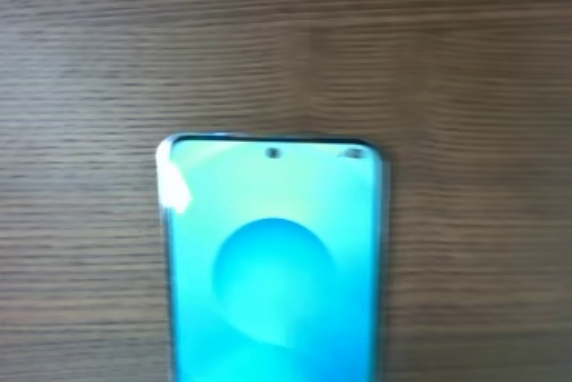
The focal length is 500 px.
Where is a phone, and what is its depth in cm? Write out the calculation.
Position in the image: (272, 201)
Edges: (171, 333), (375, 333)
Size in the image = 375 - 171 = 204 px
Real size ≈ 7.0 cm
Depth = focal length * real size / size in the image = 500 * 7.0 / 204 = 17.2 cm
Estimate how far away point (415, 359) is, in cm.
18.3
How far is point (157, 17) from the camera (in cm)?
15.7
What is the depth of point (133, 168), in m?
0.165
